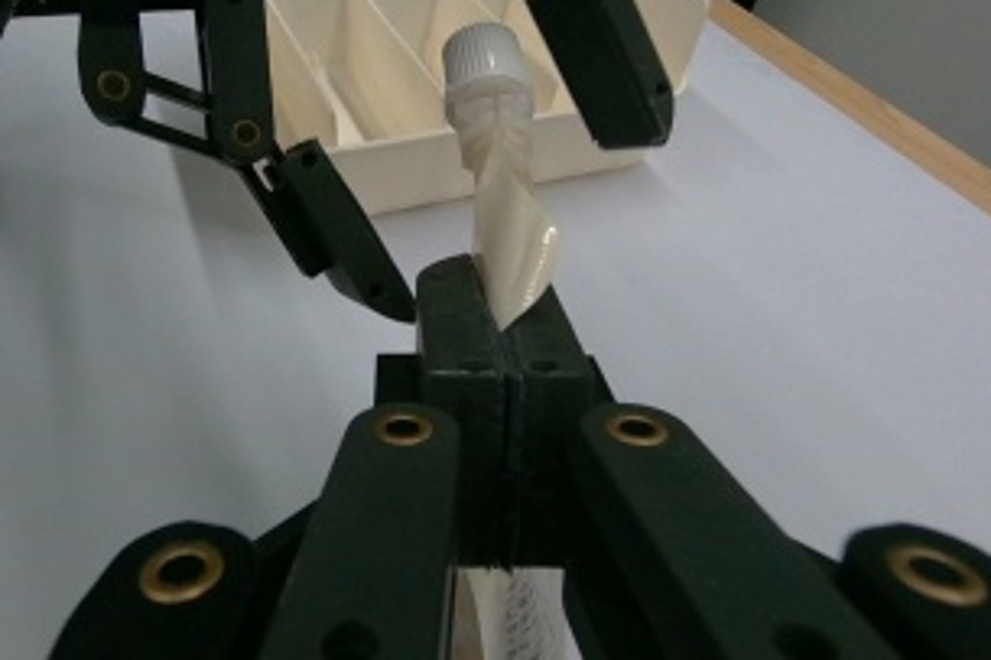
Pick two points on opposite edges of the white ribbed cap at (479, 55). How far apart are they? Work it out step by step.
Actual size ≈ 1.4 cm
Edge pixels: (443, 54), (521, 57)
Apparent size = √((521 − 443)² + (57 − 54)²) = 78 px
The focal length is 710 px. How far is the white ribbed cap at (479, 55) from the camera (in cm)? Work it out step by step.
Distance from the camera = focal length × actual size / apparent size = 710 × 1.4 / 78 = 12.7 cm
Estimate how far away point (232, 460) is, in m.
0.235
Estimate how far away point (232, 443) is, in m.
0.240
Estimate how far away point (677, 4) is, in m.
0.348
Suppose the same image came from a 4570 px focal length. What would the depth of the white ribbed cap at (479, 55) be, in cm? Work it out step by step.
Distance from the camera = focal length × actual size / apparent size = 4570 × 1.4 / 78 = 82.0 cm
